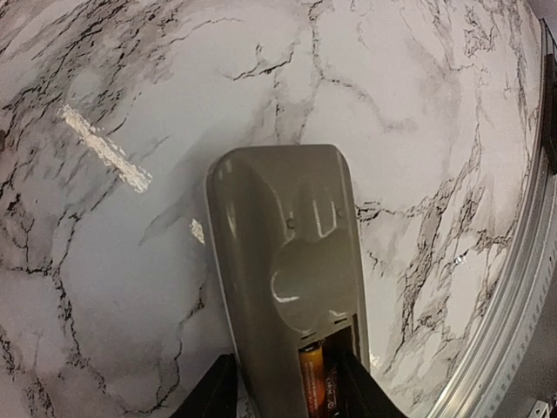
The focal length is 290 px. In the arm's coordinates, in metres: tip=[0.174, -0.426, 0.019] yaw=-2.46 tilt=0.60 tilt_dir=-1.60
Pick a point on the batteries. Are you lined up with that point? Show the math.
Batteries: at (312, 383)
Going straight down, the gripper lands at: (287, 367)
Gap right in the image ≈ 0.003 m
Gap up in the image ≈ 0.000 m
Image right, in the arm's axes = (cos(yaw), sin(yaw)) = (cos(-2.46), sin(-2.46)) = (-0.777, -0.630)
Image up, in the arm's axes = (-sin(yaw), cos(yaw)) = (0.630, -0.777)
Move = gap right × image right + gap up × image up = 0.003 × (-0.777, -0.630) + 0.000 × (0.630, -0.777) = (-0.002, -0.002) m
Target = tip + move = (0.174, -0.426) + (-0.002, -0.002) = (0.172, -0.428) m
Length of the move = √((-0.002)² + (-0.002)²) = 0.003 m
Lined up (within 0.02 m)? 0.003 < 0.02, so yes
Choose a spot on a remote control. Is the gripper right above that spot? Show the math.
Remote control: at (283, 262)
Going straight down, the gripper lands at: (287, 367)
Gap right in the image ≈ -0.007 m
Gap up in the image ≈ 0.040 m
Image right, in the arm's axes = (cos(yaw), sin(yaw)) = (cos(-2.46), sin(-2.46)) = (-0.777, -0.630)
Image up, in the arm's axes = (-sin(yaw), cos(yaw)) = (0.630, -0.777)
Move = gap right × image right + gap up × image up = -0.007 × (-0.777, -0.630) + 0.040 × (0.630, -0.777) = (0.031, -0.027) m
Target = tip + move = (0.174, -0.426) + (0.031, -0.027) = (0.205, -0.453) m
Length of the move = √(0.031² + (-0.027)²) = 0.041 m
Lined up (within 0.02 m)? 0.041 ≥ 0.02, so no
